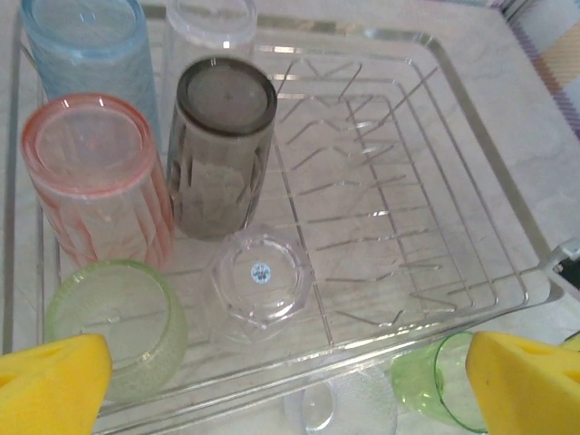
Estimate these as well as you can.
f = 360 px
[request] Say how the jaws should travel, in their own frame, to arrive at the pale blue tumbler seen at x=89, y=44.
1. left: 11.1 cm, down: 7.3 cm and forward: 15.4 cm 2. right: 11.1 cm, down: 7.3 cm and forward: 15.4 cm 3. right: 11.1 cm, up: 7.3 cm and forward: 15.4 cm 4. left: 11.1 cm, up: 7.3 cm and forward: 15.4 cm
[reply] 4. left: 11.1 cm, up: 7.3 cm and forward: 15.4 cm
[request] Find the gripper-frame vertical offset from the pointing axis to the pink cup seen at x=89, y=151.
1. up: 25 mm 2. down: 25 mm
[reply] 1. up: 25 mm
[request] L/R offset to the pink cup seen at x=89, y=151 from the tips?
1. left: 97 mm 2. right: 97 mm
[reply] 1. left: 97 mm
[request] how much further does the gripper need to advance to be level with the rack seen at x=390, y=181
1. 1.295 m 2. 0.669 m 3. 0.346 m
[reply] 3. 0.346 m
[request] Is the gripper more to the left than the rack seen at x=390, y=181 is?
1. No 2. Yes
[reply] 2. Yes
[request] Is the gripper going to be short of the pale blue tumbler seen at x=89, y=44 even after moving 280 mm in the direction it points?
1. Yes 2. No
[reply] 2. No
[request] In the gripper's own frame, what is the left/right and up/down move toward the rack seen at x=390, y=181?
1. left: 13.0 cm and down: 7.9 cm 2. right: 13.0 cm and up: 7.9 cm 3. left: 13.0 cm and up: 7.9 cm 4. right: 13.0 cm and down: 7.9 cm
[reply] 4. right: 13.0 cm and down: 7.9 cm
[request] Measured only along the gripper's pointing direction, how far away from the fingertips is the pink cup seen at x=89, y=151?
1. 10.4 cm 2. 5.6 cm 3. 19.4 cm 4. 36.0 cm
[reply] 1. 10.4 cm
